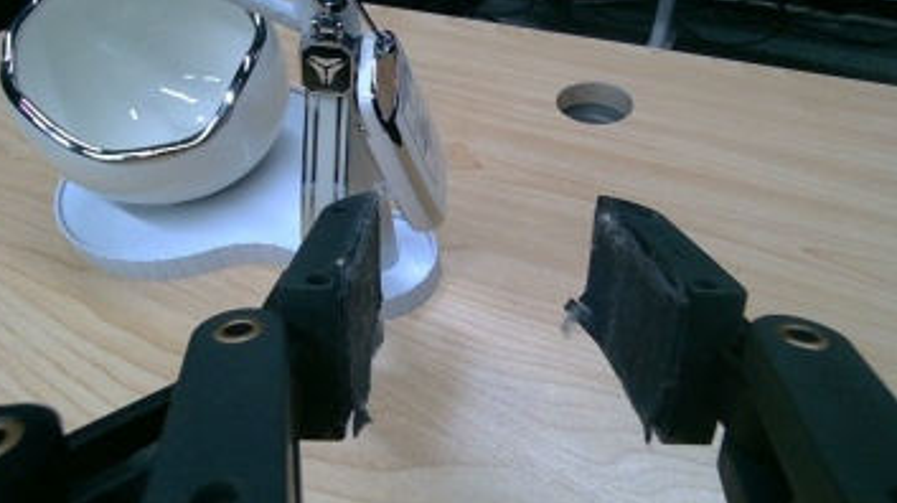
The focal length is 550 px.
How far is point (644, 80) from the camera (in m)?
0.382
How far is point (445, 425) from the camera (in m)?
0.221
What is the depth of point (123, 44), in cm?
30.7
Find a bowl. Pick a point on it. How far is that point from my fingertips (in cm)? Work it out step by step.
Where the fingertips would meet: at (484, 252), depth ≈ 11.2 cm
Bowl: at (143, 80), depth ≈ 32.1 cm
Forward = object depth − fingertip depth = 32.1 − 11.2 = 20.9 cm
Right of the fingertips ≈ -18.3 cm
Down from the fingertips ≈ -8.9 cm
Straight-line distance = √(forward² + right² + down²) = √(20.9² + (-18.3)² + (-8.9)²) = 29.2 cm
